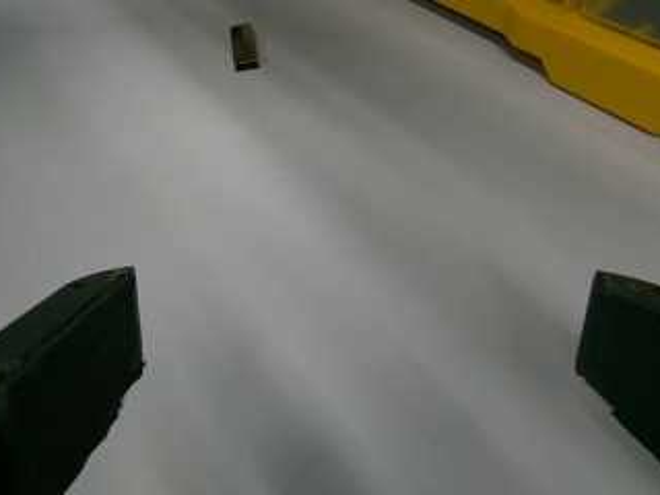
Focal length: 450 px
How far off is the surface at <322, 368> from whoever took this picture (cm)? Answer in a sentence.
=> Measured from the camera, the surface at <322, 368> is 13.9 centimetres away.
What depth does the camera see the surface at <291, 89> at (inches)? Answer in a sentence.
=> From the lens, the surface at <291, 89> is about 8.5 inches away.
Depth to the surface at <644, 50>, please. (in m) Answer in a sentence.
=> The z-distance from the camera to the surface at <644, 50> is 0.180 metres.
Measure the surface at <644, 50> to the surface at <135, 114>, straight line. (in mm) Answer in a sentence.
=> Measured in 3D, the distance from the surface at <644, 50> to the surface at <135, 114> is 220 millimetres.
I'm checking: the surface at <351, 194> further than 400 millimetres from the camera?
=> No
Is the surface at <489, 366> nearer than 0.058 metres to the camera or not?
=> No
